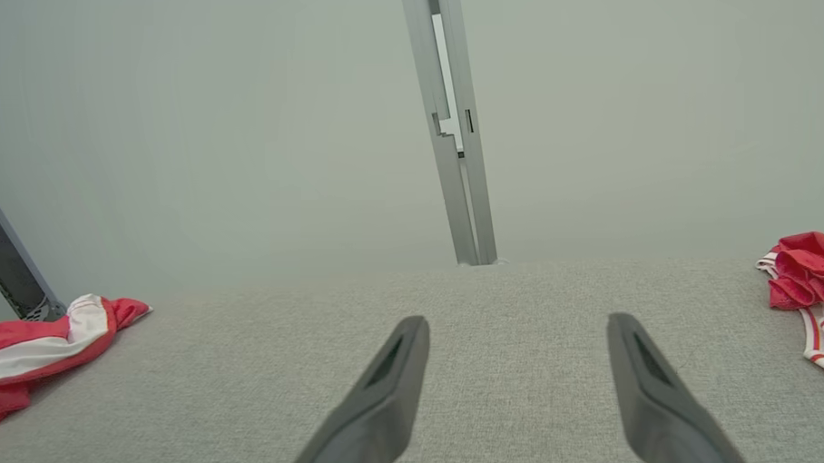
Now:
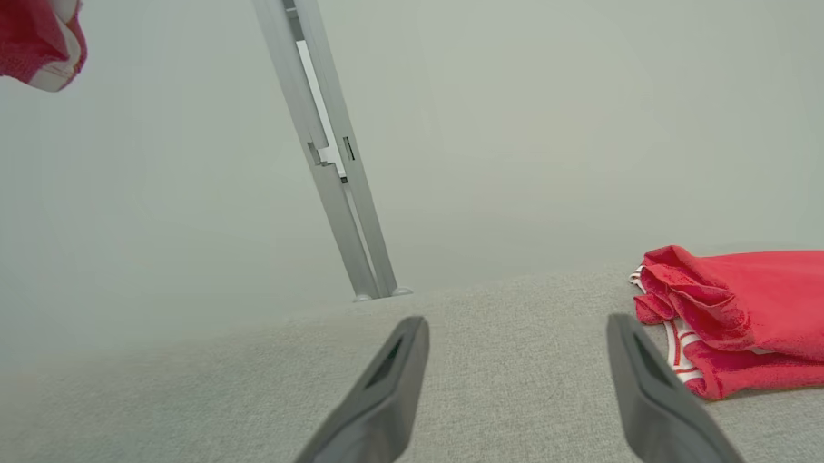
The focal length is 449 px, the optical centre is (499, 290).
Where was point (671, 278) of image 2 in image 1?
[813, 263]
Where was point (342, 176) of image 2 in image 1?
[459, 150]
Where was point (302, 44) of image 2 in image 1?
[437, 17]
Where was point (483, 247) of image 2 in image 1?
[586, 227]
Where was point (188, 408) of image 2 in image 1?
[335, 339]
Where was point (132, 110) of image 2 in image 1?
[278, 74]
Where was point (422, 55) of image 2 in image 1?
[550, 31]
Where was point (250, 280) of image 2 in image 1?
[364, 240]
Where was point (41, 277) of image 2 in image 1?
[186, 221]
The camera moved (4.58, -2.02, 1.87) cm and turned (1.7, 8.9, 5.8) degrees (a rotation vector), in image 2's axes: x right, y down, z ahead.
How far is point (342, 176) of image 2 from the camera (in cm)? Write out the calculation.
In image 1: (459, 150)
Lens distortion: small
Without the rotation = (459, 150) rotated by (-1.7, -8.9, -5.8) degrees = (374, 169)
Disparity in x = 374 - 342 = 32 px
Pixels from centre = 374 - 499 = -125 px
Depth = (focal length * move right - pixels from centre * move ahead) / disparity = (449 * 4.58 - (-125) * 1.87) / 32 = (2056.42 - (-233.75)) / 32 = 2290.17 / 32 = 71.6 cm
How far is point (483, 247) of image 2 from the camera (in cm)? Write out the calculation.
In image 1: (586, 227)
Lens distortion: small
Without the rotation = (586, 227) rotated by (-1.7, -8.9, -5.8) degrees = (509, 237)
Disparity in x = 509 - 483 = 26 px
Pixels from centre = 509 - 499 = 10 px
Depth = (focal length * move right - pixels from centre * move ahead) / disparity = (449 * 4.58 - 10 * 1.87) / 26 = (2056.42 - 18.7) / 26 = 2037.72 / 26 = 78.4 cm
